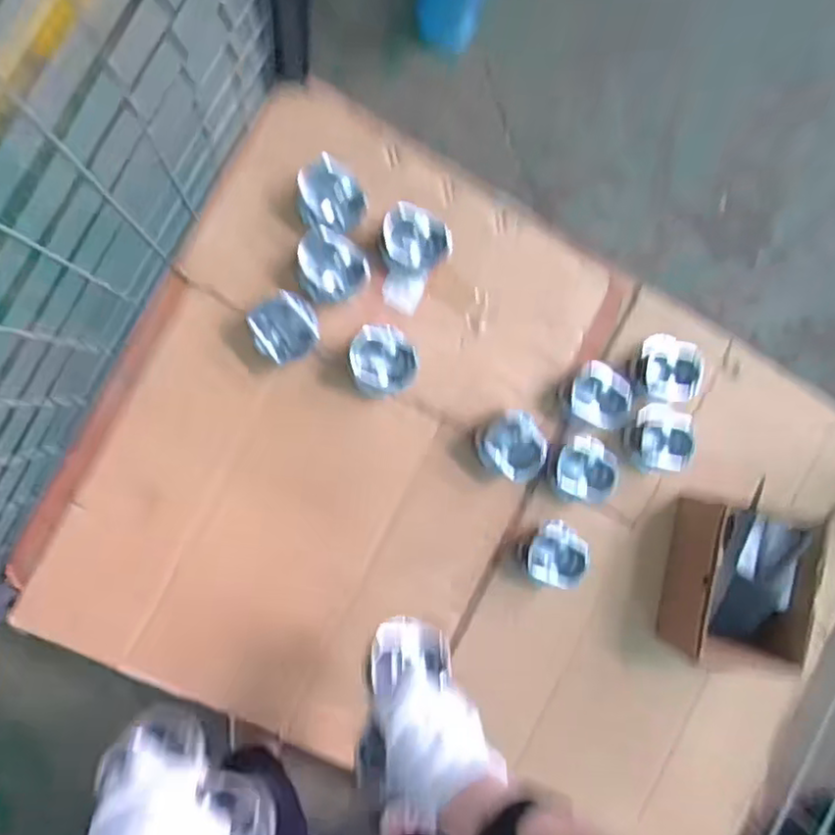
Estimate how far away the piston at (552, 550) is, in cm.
80.5
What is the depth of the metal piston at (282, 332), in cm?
75.9
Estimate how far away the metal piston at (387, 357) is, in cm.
77.3
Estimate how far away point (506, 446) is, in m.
0.772
